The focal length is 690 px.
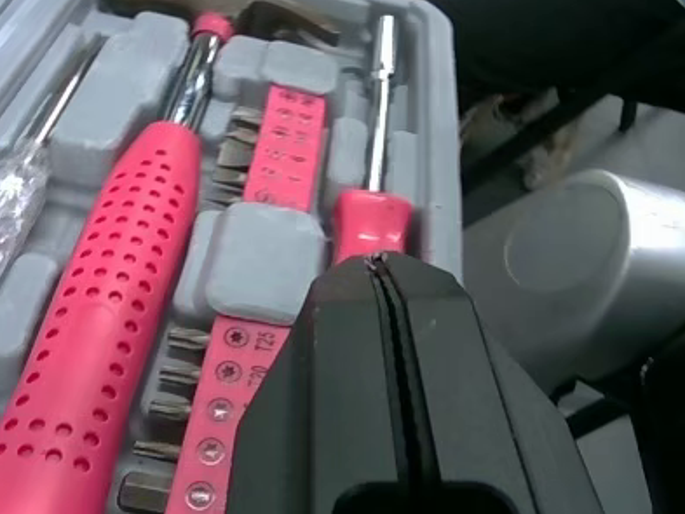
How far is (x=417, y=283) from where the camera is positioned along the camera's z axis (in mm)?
79

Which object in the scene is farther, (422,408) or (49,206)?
(49,206)

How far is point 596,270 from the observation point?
27.5 cm

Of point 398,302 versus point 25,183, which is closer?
point 398,302

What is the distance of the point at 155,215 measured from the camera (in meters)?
0.14

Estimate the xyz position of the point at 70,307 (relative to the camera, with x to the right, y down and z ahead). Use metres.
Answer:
(-0.051, 0.009, 0.127)

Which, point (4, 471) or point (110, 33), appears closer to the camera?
point (4, 471)

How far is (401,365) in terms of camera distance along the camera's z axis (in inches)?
2.68

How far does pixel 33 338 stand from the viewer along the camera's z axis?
0.432 ft

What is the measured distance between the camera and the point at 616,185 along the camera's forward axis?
0.953 ft

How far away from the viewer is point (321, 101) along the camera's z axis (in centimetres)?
18.4

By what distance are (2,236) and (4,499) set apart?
59 mm

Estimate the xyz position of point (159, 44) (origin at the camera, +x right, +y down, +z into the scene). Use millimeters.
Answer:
(-51, -59, 185)

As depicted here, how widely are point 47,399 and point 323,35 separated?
5.52 inches

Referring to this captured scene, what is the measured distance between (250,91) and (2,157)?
66 mm

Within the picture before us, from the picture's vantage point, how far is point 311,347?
6.9cm

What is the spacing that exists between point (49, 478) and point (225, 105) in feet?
0.36
